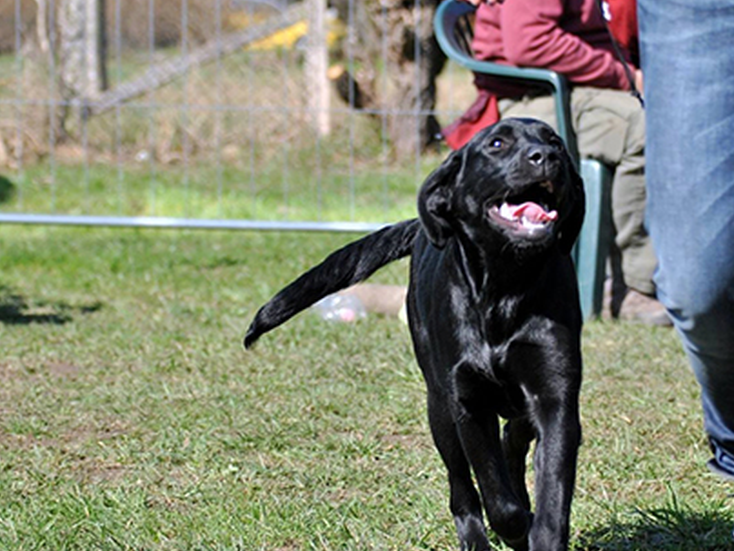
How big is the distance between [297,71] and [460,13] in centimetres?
561

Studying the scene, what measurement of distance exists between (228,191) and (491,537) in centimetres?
1016

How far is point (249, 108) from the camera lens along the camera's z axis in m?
15.5

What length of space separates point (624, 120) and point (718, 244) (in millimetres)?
7355

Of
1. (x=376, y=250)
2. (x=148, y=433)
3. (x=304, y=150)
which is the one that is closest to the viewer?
(x=376, y=250)

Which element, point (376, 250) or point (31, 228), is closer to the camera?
point (376, 250)

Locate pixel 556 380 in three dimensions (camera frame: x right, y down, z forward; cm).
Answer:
(36, 20, 567)

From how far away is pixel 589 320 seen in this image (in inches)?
489

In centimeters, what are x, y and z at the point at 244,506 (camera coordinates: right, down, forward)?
(-28, 53, 692)

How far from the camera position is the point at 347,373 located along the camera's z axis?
10180 mm

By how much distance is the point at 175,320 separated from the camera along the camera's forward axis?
12.4 m

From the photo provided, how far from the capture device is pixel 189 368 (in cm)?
1045

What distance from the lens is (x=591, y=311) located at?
12440mm

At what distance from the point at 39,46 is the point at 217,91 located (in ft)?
4.57

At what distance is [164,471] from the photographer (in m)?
7.70

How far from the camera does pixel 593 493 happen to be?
7209mm

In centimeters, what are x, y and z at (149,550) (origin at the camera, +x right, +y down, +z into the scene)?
(-45, 57, 625)

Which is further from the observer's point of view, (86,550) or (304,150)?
(304,150)

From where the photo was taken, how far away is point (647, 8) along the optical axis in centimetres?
492

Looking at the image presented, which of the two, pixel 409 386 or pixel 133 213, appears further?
pixel 133 213

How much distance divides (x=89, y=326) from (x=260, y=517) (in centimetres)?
540

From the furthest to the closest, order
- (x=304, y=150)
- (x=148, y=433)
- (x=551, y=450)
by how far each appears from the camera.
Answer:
(x=304, y=150), (x=148, y=433), (x=551, y=450)

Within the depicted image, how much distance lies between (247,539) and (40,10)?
12.0m
